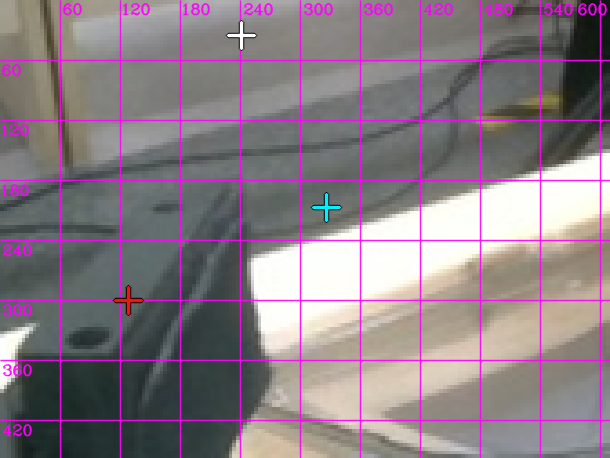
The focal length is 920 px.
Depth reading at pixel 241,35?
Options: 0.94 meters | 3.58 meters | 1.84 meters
1.84 meters
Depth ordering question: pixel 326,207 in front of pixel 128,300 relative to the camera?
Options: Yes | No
No
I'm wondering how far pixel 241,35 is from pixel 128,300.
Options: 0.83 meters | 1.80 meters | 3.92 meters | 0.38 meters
1.80 meters
